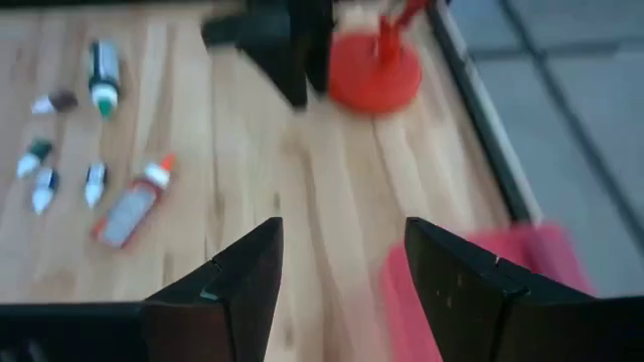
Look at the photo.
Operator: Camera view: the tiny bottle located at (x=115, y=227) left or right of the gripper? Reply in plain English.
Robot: My answer: left.
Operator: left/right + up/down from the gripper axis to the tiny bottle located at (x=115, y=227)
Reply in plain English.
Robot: It's 221 mm to the left and 108 mm down in the gripper's frame.
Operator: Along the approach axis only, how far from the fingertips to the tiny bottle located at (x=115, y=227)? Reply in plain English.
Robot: Close to 198 mm.
